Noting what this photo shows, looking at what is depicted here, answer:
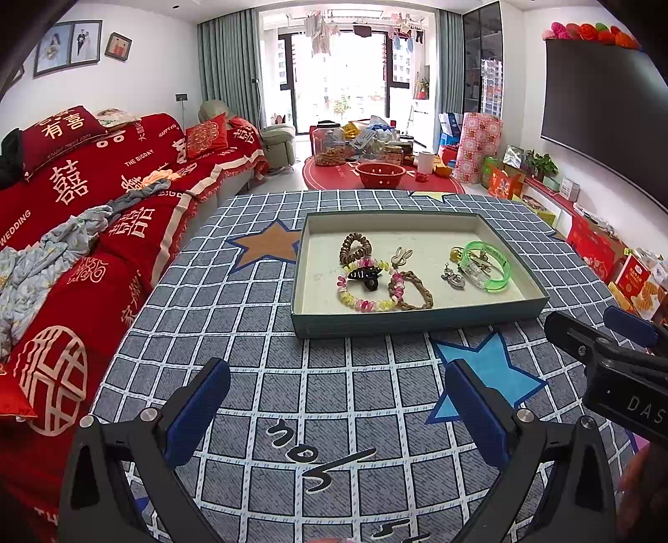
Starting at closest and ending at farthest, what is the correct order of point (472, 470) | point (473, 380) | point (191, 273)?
point (473, 380)
point (472, 470)
point (191, 273)

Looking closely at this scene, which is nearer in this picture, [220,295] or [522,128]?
[220,295]

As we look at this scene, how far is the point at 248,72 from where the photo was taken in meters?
2.240

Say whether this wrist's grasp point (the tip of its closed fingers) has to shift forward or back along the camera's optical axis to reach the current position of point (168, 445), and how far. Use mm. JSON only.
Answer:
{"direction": "back", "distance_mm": 81}

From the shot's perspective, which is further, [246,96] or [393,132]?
[246,96]

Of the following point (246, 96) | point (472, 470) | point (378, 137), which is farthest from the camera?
point (246, 96)

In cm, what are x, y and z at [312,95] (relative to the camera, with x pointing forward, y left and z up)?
(368.2, 43.9, 341.9)

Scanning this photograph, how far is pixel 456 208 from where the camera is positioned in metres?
0.479

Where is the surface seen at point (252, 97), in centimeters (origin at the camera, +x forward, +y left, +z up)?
(248.3, 106.6, 237.4)

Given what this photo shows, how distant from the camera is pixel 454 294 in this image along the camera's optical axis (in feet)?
0.922

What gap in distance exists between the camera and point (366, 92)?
3.650 meters

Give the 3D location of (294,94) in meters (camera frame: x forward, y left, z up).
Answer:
(3.663, 0.756, 3.443)

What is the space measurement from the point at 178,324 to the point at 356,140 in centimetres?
133.3

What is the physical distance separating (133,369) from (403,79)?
5.226 metres

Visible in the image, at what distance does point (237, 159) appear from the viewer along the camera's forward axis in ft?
5.350

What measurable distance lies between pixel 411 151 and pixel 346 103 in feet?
11.967

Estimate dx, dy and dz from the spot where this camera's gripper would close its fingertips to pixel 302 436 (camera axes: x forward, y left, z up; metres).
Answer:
(0.043, 0.027, -0.081)

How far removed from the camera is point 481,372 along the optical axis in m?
0.205

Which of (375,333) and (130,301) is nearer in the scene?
(375,333)

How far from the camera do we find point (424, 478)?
5.54 inches

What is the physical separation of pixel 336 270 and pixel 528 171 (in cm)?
261.2

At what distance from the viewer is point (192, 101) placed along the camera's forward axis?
2.129 meters

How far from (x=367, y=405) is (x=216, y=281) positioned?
251 millimetres

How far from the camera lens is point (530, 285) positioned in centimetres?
26.1

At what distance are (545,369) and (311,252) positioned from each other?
0.331 metres

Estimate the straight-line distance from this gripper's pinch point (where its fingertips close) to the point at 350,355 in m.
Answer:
0.105

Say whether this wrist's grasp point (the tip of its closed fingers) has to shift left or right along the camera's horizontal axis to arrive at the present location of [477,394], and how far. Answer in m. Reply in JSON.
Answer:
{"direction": "right", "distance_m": 0.047}
